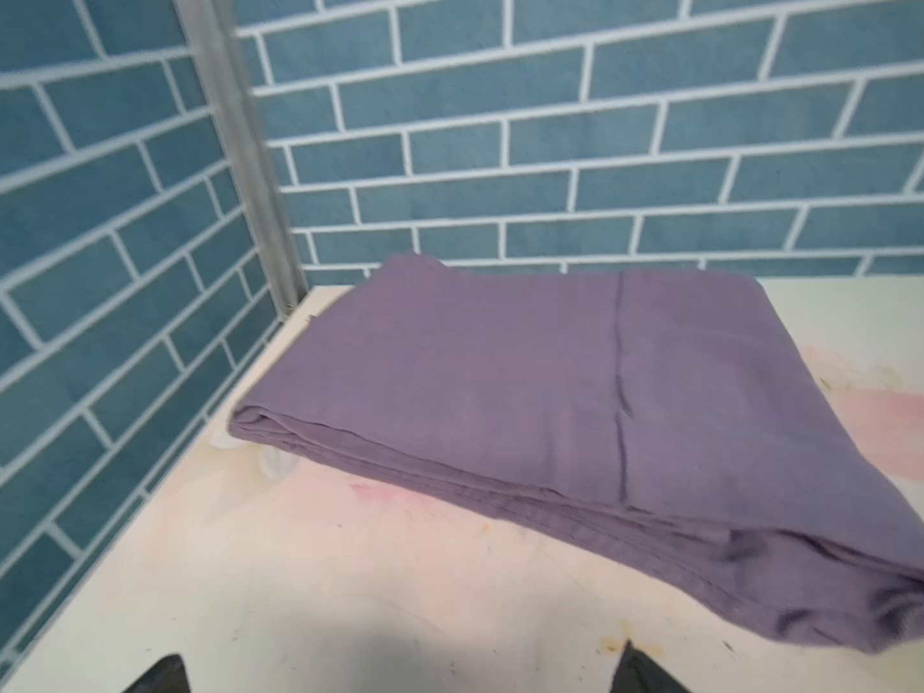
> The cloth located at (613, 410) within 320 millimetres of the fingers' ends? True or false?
True
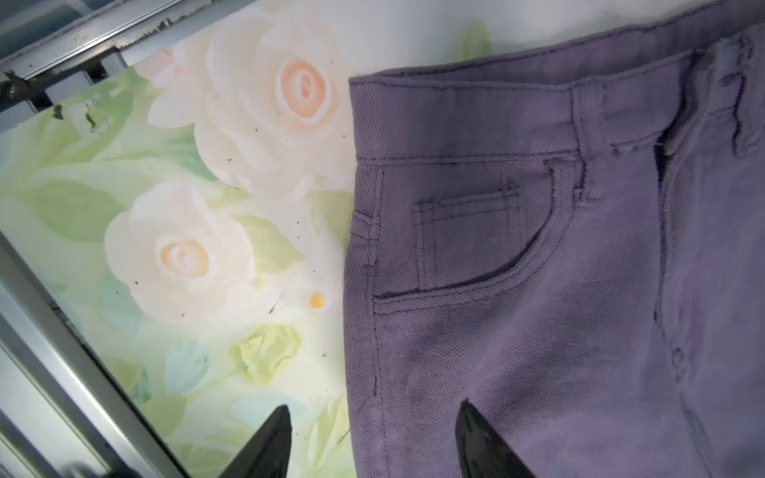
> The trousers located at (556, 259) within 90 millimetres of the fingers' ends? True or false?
False
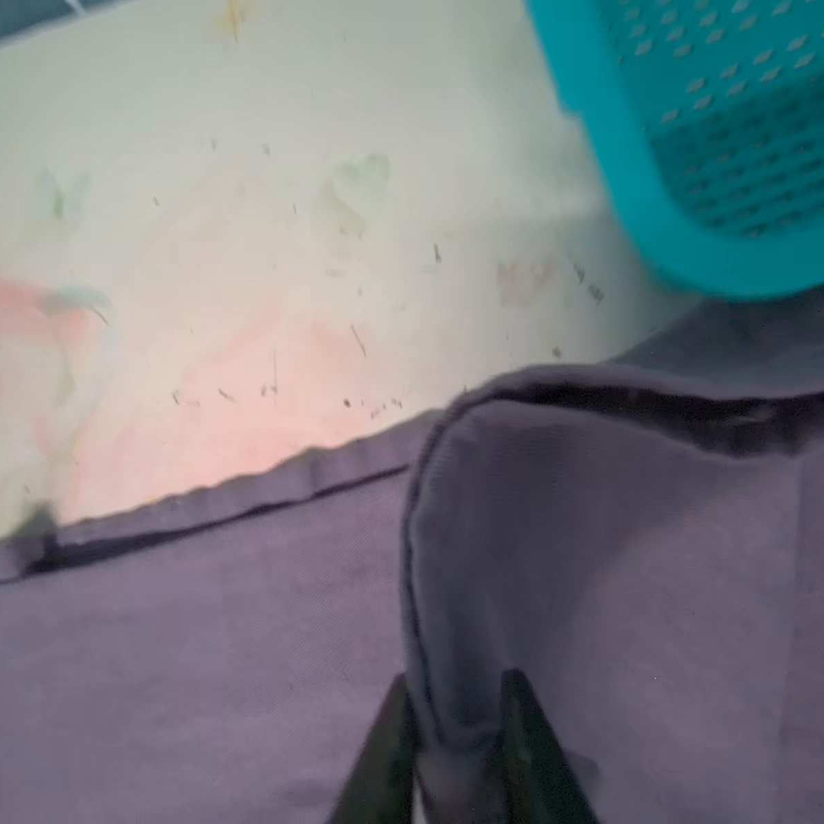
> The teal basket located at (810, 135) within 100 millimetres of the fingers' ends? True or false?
False
